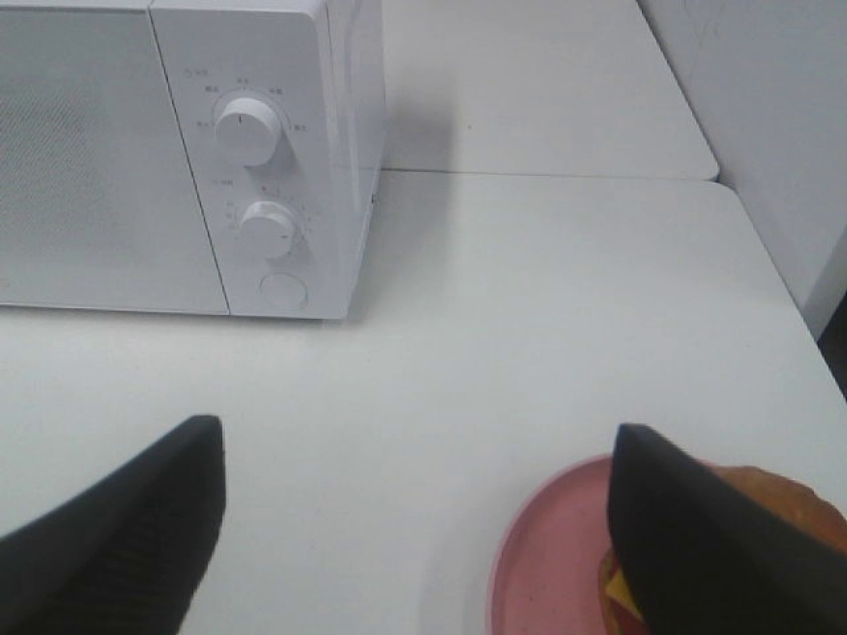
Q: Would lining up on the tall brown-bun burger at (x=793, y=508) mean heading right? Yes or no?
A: Yes.
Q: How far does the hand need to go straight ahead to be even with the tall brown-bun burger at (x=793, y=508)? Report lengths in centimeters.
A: Around 14.6 cm forward.
